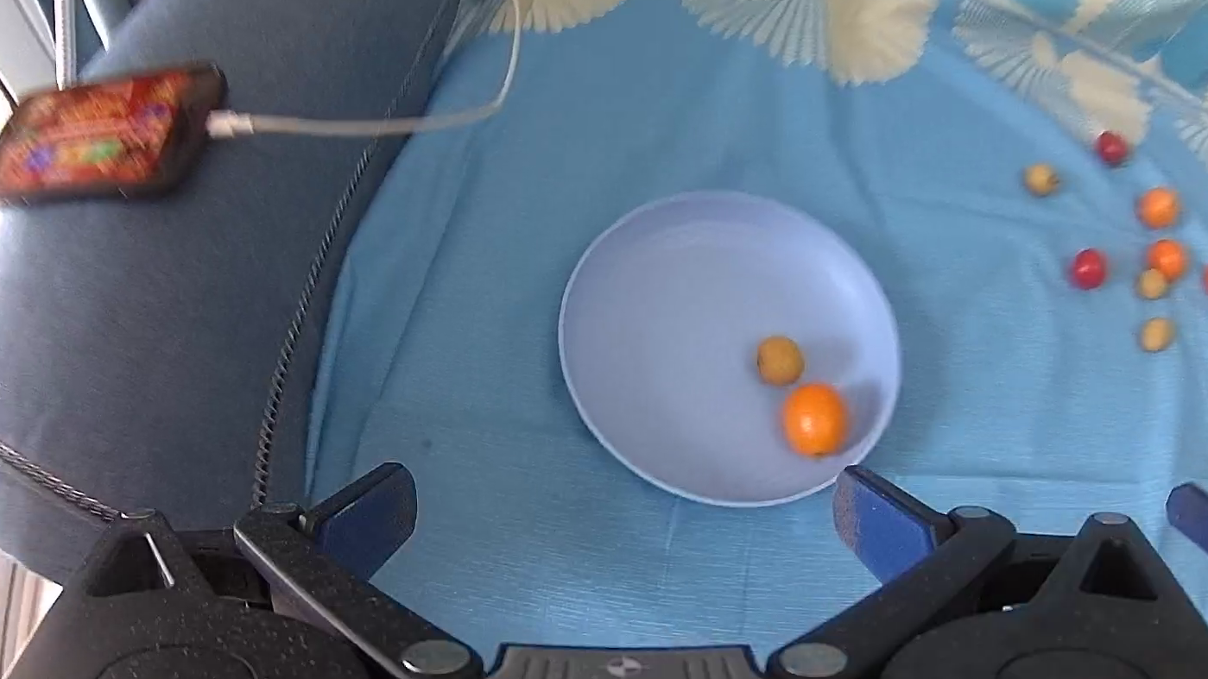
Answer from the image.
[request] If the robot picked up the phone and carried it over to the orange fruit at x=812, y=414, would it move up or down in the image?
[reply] down
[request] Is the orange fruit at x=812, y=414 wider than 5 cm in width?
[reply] no
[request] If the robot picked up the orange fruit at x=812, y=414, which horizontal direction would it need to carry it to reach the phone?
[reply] left
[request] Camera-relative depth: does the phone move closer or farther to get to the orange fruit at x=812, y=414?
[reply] farther
